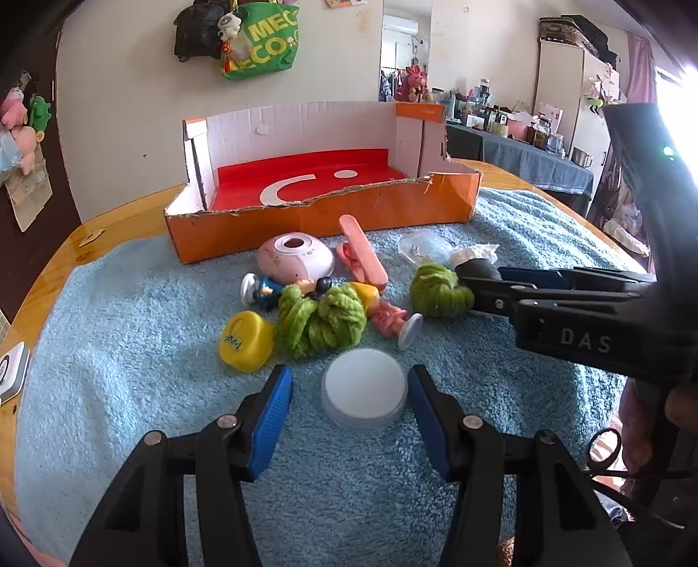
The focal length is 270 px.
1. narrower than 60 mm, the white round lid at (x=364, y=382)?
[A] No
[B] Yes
B
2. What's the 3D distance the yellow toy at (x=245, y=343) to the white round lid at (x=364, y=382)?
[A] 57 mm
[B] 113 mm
A
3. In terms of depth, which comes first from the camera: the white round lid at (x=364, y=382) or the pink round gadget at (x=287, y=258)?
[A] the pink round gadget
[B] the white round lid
B
